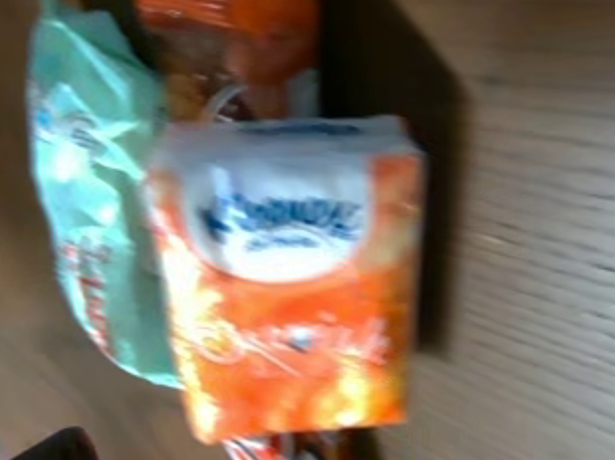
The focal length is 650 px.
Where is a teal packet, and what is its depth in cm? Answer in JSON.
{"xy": [96, 94], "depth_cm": 15.3}
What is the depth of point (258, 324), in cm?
13.4
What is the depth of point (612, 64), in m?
0.11
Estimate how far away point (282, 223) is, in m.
0.12
